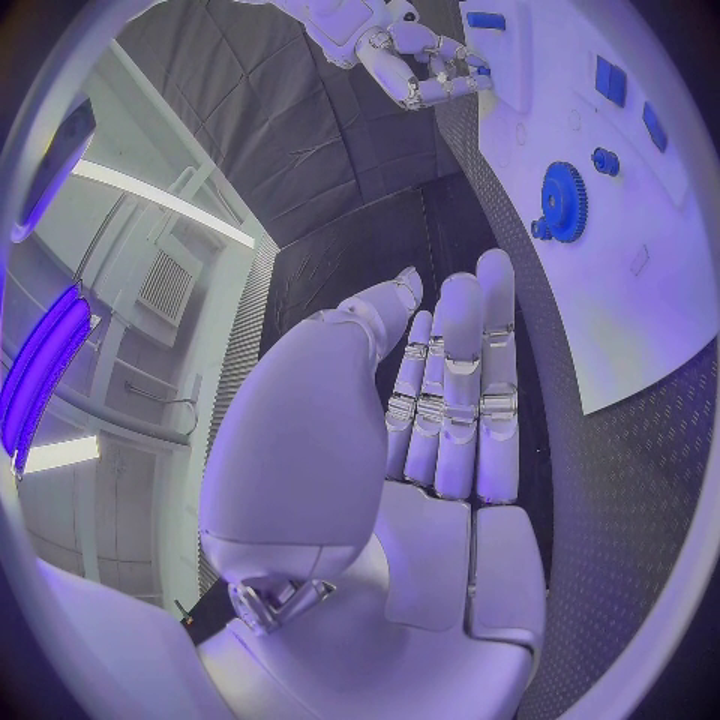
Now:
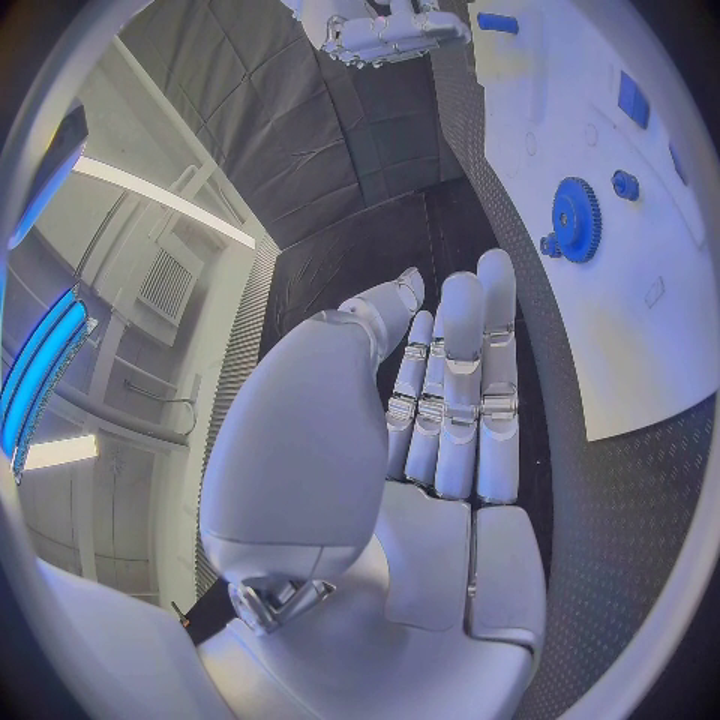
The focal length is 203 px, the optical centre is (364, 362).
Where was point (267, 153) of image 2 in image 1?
[265, 153]
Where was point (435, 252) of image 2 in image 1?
[433, 249]
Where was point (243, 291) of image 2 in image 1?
[243, 290]
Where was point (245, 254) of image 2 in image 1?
[244, 253]
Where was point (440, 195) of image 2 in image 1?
[437, 191]
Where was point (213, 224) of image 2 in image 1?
[212, 224]
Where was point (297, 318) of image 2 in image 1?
[297, 316]
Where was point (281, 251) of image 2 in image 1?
[280, 249]
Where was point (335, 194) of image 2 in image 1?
[333, 191]
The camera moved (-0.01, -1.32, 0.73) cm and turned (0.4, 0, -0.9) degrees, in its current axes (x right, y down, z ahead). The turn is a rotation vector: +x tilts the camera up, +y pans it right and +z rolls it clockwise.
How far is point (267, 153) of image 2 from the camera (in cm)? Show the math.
Match in image 1: (265, 153)
Lens distortion: too large to triangulate
Estimated depth ≈ 78.9 cm
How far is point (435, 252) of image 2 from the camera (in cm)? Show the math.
Match in image 1: (433, 249)
Lens distortion: too large to triangulate
Estimated depth ≈ 77.5 cm
